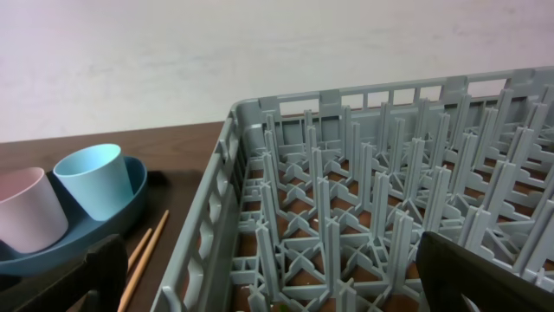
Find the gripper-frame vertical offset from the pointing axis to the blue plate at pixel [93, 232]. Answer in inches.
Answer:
Down by 5.0 in
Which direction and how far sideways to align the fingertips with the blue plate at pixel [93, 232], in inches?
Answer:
Left by 7.6 in
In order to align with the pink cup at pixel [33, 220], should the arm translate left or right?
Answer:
Left
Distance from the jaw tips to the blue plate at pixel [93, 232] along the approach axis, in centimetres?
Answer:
About 16.1 cm
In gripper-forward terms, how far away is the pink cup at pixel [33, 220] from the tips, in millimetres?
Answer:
About 182 mm
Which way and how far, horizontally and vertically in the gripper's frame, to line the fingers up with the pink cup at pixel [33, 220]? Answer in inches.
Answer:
Left by 10.8 in and down by 5.0 in
